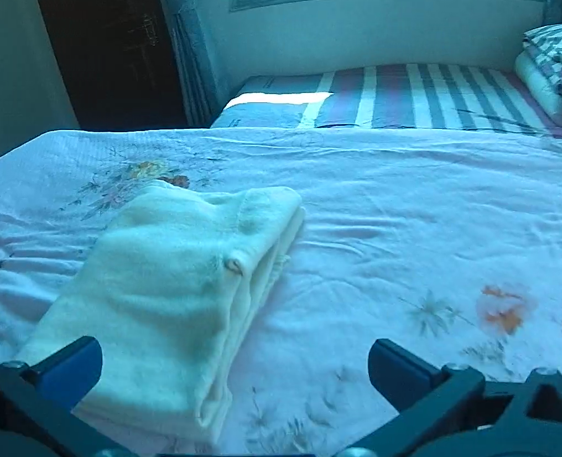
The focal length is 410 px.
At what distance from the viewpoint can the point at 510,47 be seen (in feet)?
5.44

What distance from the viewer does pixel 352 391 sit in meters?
0.27

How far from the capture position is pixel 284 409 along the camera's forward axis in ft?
0.87

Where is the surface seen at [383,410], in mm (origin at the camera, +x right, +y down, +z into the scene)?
(70, 119, 251)

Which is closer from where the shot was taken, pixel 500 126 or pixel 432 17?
pixel 500 126

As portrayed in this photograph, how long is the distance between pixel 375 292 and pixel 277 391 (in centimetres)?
12.1

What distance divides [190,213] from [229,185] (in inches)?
5.01

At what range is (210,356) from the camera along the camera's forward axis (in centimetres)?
26.4

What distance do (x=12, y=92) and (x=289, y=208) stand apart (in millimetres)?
2397

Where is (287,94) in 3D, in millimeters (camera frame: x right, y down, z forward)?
(35, -579, 1733)

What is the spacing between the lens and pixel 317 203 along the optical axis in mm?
463

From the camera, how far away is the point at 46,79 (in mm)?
2221

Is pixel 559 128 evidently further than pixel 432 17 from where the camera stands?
No

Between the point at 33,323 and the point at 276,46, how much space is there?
191.4 cm

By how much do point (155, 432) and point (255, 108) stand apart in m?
1.50

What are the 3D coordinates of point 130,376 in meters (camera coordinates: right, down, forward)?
(-0.106, 0.106, 0.269)

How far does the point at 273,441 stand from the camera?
245mm

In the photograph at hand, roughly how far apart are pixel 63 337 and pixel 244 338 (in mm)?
151

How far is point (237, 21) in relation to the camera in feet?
6.28

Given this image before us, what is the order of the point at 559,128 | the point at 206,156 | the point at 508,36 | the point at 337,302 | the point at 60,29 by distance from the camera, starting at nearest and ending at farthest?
the point at 337,302 → the point at 206,156 → the point at 559,128 → the point at 508,36 → the point at 60,29

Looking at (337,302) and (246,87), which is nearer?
(337,302)

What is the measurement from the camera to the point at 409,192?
453 mm

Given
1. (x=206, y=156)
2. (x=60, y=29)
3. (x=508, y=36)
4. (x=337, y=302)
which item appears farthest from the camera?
(x=60, y=29)
